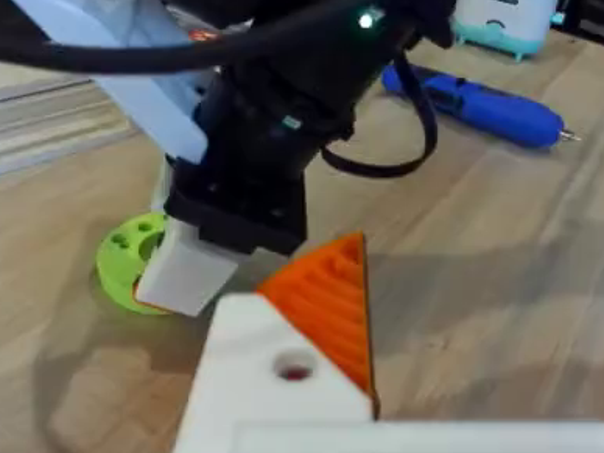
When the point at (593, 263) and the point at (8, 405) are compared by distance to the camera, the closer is the point at (8, 405).
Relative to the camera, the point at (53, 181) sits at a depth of 48.0 cm.
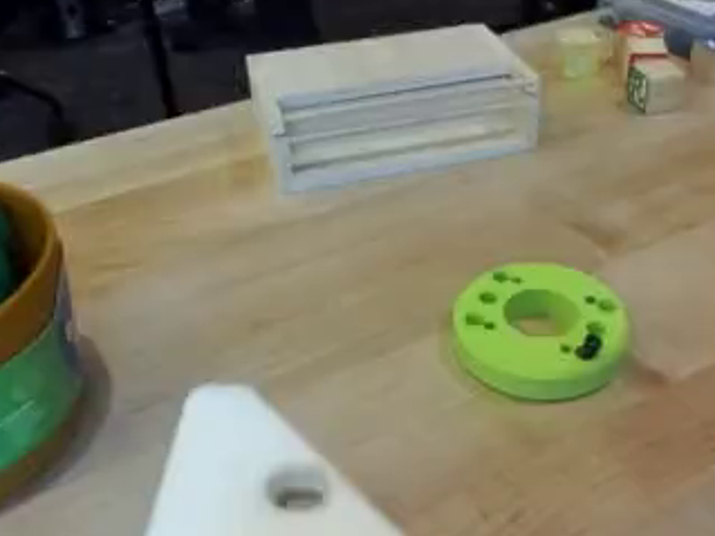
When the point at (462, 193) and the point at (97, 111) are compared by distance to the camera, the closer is the point at (462, 193).
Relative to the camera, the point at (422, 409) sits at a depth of 38.9 cm.
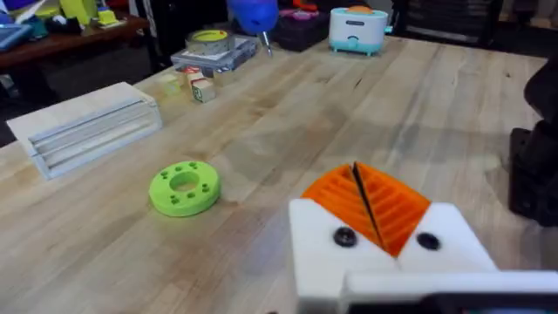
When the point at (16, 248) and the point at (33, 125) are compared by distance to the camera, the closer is the point at (16, 248).
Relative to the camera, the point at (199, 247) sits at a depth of 35.0 cm.
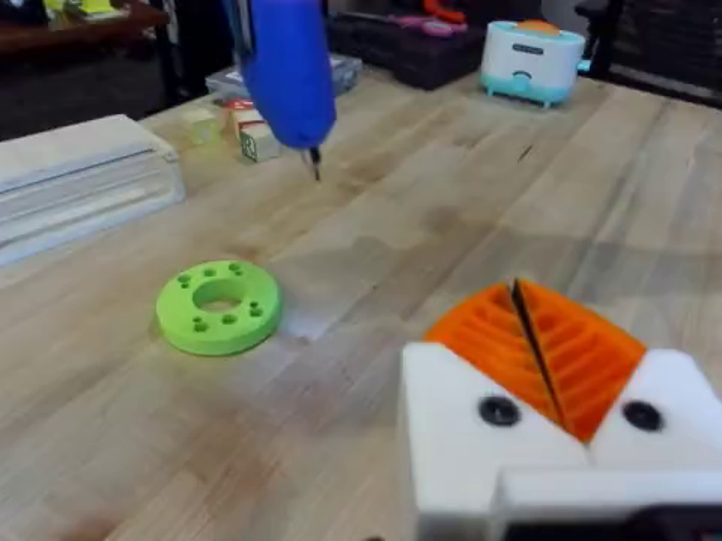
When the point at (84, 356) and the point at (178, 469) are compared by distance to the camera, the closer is the point at (178, 469).
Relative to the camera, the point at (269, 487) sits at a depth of 30.7 cm.
